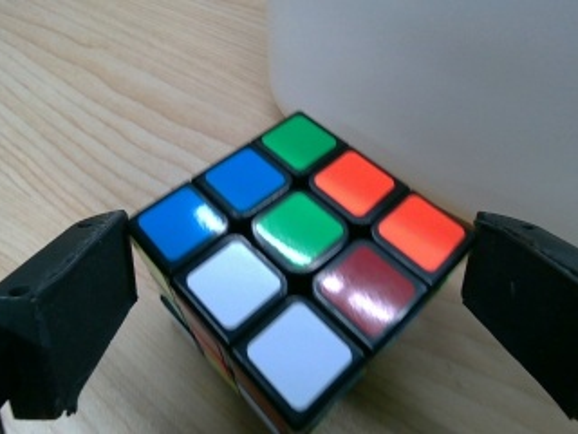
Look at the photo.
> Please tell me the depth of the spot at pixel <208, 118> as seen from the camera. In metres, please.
around 0.186 metres
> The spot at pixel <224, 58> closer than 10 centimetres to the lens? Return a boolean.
false
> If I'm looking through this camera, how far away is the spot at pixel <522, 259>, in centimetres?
around 7.5 centimetres
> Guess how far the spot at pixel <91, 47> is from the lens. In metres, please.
around 0.214 metres
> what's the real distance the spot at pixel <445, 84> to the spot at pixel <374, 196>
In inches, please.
around 1.8 inches
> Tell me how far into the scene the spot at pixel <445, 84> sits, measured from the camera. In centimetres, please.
around 10.8 centimetres
